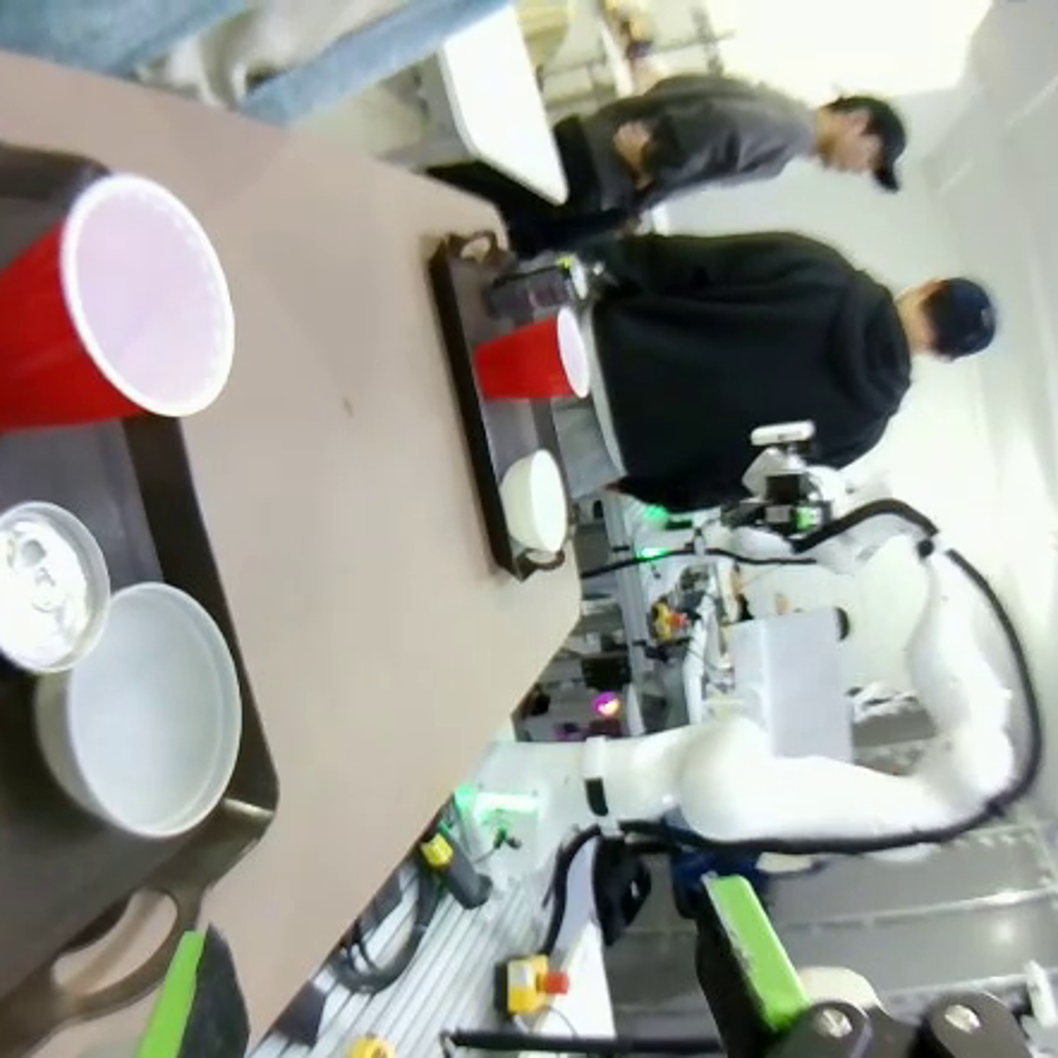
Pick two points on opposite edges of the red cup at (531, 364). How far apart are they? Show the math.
Actual size ~ 8.1 cm
Edge pixels: (526, 325), (536, 399)
Size in the image = sqrt((536 - 526)**2 + (399 - 325)**2) = 75 px
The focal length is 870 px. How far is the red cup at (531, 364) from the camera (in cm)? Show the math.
Depth = focal length * actual size / size in the image = 870 * 8.1 / 75 = 94.0 cm
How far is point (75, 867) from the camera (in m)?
0.406
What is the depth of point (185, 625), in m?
0.416
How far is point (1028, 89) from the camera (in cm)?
260.5
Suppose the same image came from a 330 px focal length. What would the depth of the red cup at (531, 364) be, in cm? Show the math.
Depth = focal length * actual size / size in the image = 330 * 8.1 / 75 = 35.6 cm
